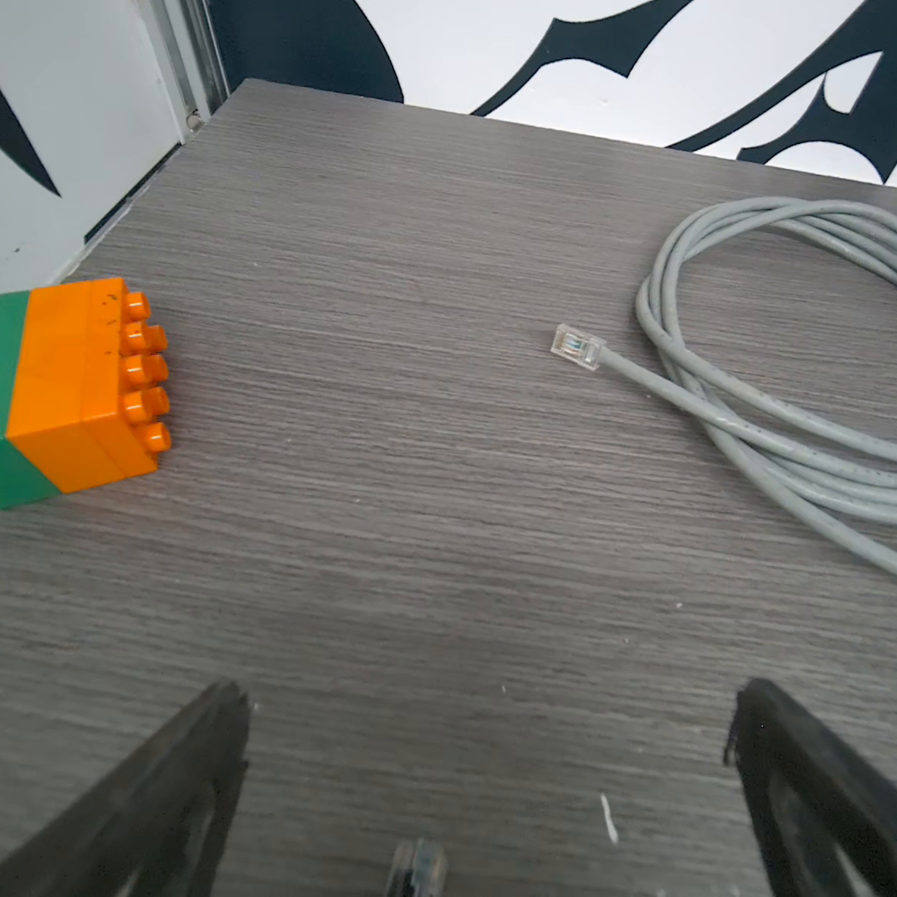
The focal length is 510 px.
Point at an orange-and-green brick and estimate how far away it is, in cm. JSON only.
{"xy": [51, 402], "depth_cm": 16.0}
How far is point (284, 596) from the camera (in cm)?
16.3
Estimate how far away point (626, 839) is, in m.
0.135
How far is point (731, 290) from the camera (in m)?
0.280
